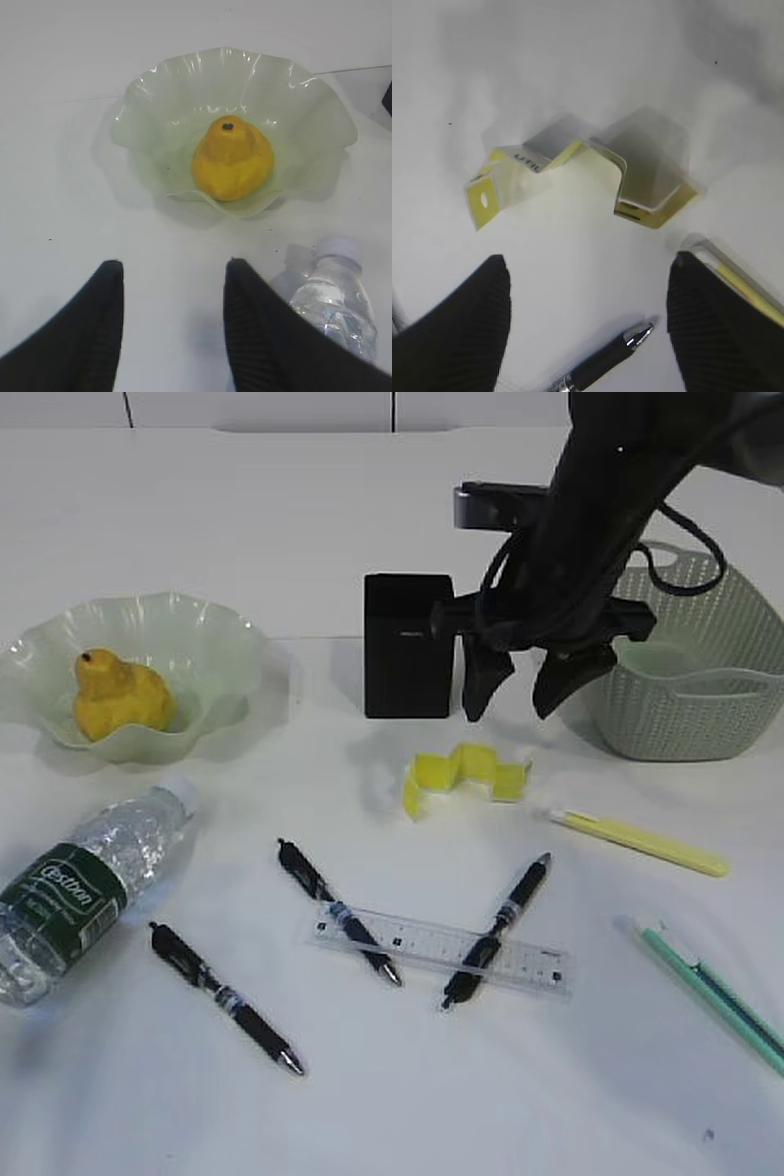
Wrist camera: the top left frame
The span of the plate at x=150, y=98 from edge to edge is 21 cm.
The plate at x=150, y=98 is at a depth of 41 cm.
